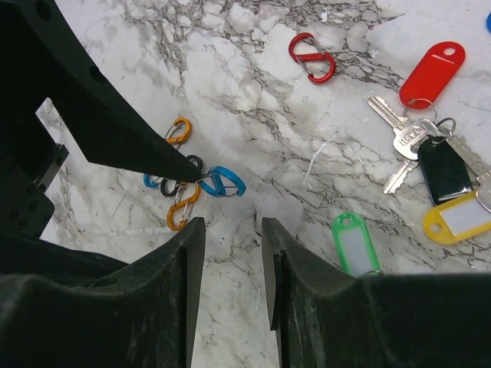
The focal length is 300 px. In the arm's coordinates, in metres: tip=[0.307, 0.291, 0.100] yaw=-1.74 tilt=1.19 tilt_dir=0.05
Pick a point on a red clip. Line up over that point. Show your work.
Red clip: at (321, 57)
Spot straight below the gripper: (293, 235)
Gap right in the picture ≈ 0.034 m
Gap up in the picture ≈ 0.131 m
Picture right, in the arm's axes = (cos(yaw), sin(yaw)) = (cos(-1.74), sin(-1.74)) = (-0.168, -0.986)
Picture up, in the arm's axes = (-sin(yaw), cos(yaw)) = (0.986, -0.168)
Move = gap right × picture right + gap up × picture up = 0.034 × (-0.168, -0.986) + 0.131 × (0.986, -0.168) = (0.123, -0.056) m
Goal = tip + move = (0.307, 0.291) + (0.123, -0.056) = (0.430, 0.235) m
Distance to move = √(0.123² + (-0.056)²) = 0.135 m
Already lined up (within 0.02 m)? 0.135 ≥ 0.02, so no
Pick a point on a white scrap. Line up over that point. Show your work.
White scrap: at (336, 133)
Spot straight below the gripper: (293, 235)
Gap right in the picture ≈ 0.039 m
Gap up in the picture ≈ 0.070 m
Picture right, in the arm's axes = (cos(yaw), sin(yaw)) = (cos(-1.74), sin(-1.74)) = (-0.168, -0.986)
Picture up, in the arm's axes = (-sin(yaw), cos(yaw)) = (0.986, -0.168)
Move = gap right × picture right + gap up × picture up = 0.039 × (-0.168, -0.986) + 0.070 × (0.986, -0.168) = (0.062, -0.050) m
Goal = tip + move = (0.307, 0.291) + (0.062, -0.050) = (0.369, 0.241) m
Distance to move = √(0.062² + (-0.050)²) = 0.080 m
Already lined up (within 0.02 m)? 0.080 ≥ 0.02, so no
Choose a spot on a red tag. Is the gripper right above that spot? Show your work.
Red tag: at (439, 65)
Spot straight below the gripper: (293, 235)
Gap right in the picture ≈ 0.107 m
Gap up in the picture ≈ 0.098 m
Picture right, in the arm's axes = (cos(yaw), sin(yaw)) = (cos(-1.74), sin(-1.74)) = (-0.168, -0.986)
Picture up, in the arm's axes = (-sin(yaw), cos(yaw)) = (0.986, -0.168)
Move = gap right × picture right + gap up × picture up = 0.107 × (-0.168, -0.986) + 0.098 × (0.986, -0.168) = (0.079, -0.122) m
Goal = tip + move = (0.307, 0.291) + (0.079, -0.122) = (0.386, 0.169) m
Distance to move = √(0.079² + (-0.122)²) = 0.145 m
Lined up (within 0.02 m)? 0.145 ≥ 0.02, so no
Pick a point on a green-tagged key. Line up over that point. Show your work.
Green-tagged key: at (350, 233)
Spot straight below the gripper: (293, 235)
Gap right in the picture ≈ 0.041 m
Gap up in the picture ≈ -0.002 m
Picture right, in the arm's axes = (cos(yaw), sin(yaw)) = (cos(-1.74), sin(-1.74)) = (-0.168, -0.986)
Picture up, in the arm's axes = (-sin(yaw), cos(yaw)) = (0.986, -0.168)
Move = gap right × picture right + gap up × picture up = 0.041 × (-0.168, -0.986) + (-0.002) × (0.986, -0.168) = (-0.009, -0.040) m
Goal = tip + move = (0.307, 0.291) + (-0.009, -0.040) = (0.298, 0.251) m
Distance to move = √((-0.009)² + (-0.040)²) = 0.041 m
Already lined up (within 0.02 m)? 0.041 ≥ 0.02, so no
